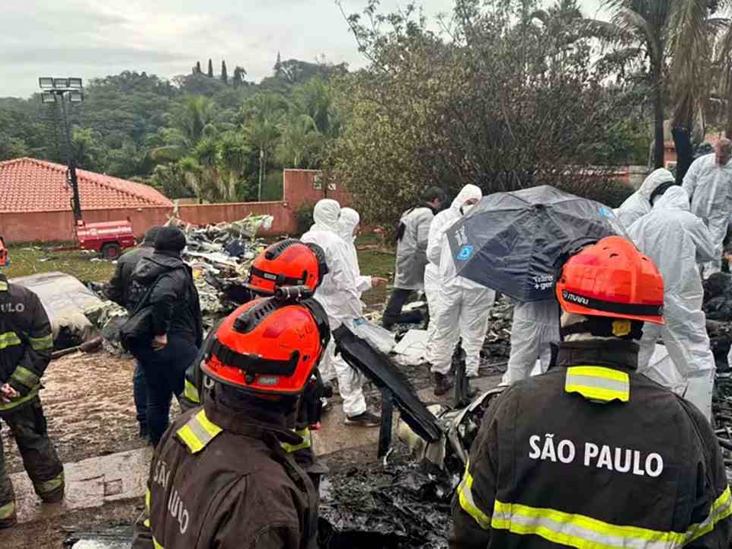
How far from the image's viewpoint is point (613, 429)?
155 cm

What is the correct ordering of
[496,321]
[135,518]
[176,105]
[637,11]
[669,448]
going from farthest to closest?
1. [176,105]
2. [637,11]
3. [496,321]
4. [135,518]
5. [669,448]

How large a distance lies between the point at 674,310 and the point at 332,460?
8.90 feet

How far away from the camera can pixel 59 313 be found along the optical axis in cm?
829

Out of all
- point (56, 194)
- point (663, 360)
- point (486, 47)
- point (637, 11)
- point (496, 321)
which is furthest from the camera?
point (56, 194)

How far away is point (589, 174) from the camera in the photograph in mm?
13666

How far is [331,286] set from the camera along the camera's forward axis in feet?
17.1

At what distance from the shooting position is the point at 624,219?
613 cm

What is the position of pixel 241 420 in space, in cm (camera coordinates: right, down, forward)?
(-31, 36, 148)

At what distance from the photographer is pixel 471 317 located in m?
5.78

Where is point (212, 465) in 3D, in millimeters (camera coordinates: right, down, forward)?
(-355, 441, 1401)

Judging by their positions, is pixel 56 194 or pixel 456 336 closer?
pixel 456 336

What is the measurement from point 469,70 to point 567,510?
12.3 meters

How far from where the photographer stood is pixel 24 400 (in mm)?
3695

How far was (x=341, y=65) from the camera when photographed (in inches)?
1179

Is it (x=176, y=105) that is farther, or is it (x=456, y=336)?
(x=176, y=105)

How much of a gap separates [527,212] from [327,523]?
2675 mm

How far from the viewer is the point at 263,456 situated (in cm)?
144

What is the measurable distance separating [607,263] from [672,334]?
3054 millimetres

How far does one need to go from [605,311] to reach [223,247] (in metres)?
14.3

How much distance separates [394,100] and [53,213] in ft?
42.8

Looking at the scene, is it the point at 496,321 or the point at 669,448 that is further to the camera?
the point at 496,321

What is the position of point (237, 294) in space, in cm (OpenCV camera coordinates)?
(-92, 14, 433)
